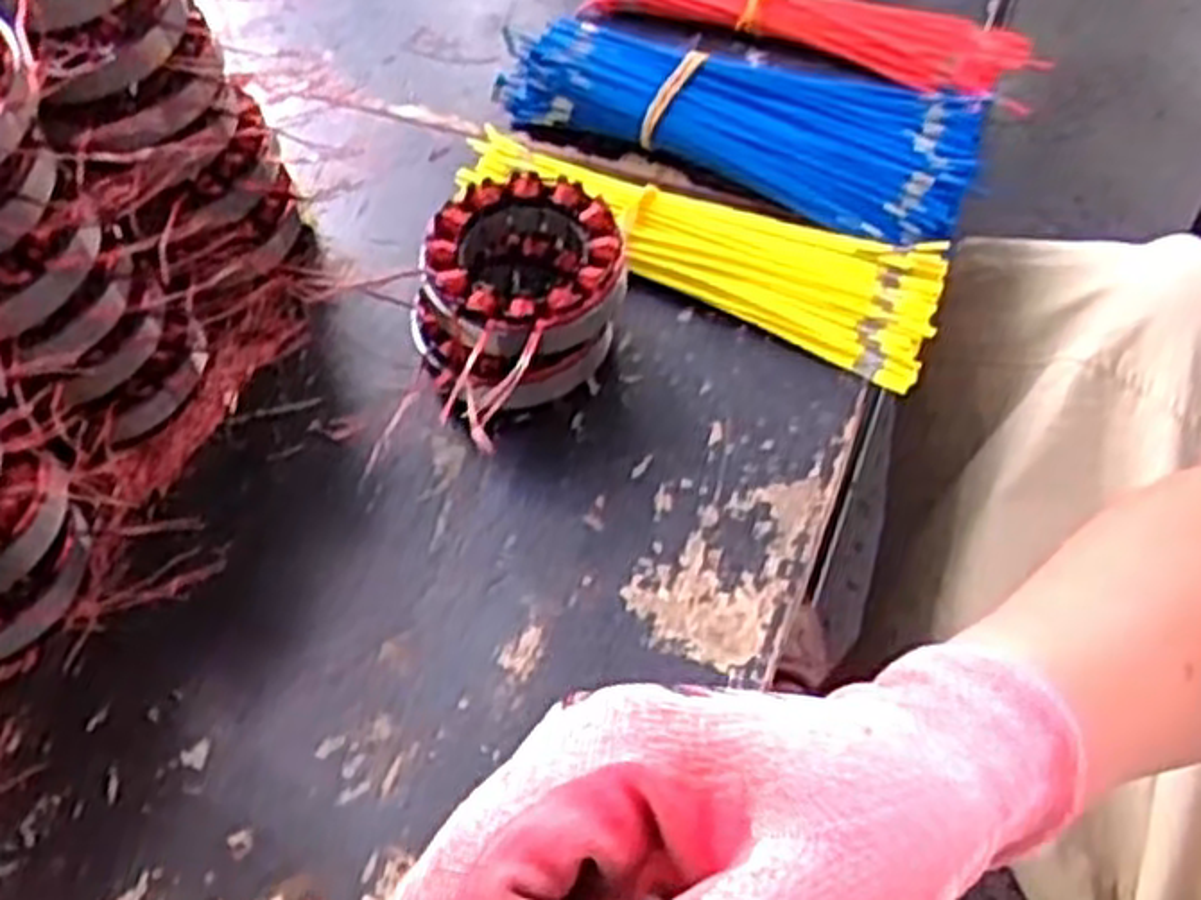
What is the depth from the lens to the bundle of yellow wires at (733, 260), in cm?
60.1
